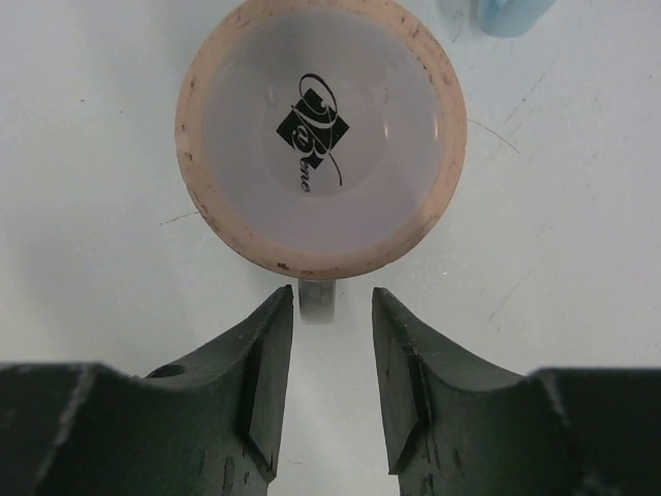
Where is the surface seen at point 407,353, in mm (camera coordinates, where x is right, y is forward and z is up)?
(15, 86, -22)

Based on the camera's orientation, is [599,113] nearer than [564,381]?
No

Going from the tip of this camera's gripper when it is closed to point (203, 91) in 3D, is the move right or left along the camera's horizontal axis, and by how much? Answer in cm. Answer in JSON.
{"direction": "left", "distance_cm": 3.3}

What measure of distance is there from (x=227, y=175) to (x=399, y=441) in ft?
0.264

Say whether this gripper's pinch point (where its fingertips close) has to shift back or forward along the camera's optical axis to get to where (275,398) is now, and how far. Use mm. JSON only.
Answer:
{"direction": "back", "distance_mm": 41}

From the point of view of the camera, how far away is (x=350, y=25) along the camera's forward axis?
4.07 inches

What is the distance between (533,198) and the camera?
188mm

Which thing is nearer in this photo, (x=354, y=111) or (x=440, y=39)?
(x=354, y=111)

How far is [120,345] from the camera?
199mm

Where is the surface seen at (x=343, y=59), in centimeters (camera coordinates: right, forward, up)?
(0.2, 10.8, 5.2)

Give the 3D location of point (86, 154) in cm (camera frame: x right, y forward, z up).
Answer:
(-11.3, 18.1, 4.4)

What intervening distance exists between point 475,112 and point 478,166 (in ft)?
0.080

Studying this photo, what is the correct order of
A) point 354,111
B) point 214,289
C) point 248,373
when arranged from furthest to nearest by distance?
1. point 214,289
2. point 354,111
3. point 248,373

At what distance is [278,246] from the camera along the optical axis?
115 millimetres

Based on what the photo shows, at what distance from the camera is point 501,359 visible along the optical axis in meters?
0.203

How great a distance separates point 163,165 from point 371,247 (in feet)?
0.385

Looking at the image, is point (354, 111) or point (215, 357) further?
point (354, 111)

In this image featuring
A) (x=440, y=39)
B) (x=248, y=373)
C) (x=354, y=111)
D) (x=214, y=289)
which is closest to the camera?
(x=248, y=373)

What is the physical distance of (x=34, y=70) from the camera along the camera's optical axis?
0.174m

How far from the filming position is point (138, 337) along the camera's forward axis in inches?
7.81

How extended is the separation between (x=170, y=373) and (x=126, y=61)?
0.157 metres

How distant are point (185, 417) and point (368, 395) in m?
0.169

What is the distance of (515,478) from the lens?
0.040m

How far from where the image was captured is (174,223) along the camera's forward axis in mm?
188

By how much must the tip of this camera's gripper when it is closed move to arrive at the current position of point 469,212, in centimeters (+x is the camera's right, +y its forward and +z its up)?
(6.4, 3.9, 3.5)

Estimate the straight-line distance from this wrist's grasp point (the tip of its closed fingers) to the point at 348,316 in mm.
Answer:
51

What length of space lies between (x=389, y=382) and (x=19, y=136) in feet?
0.635
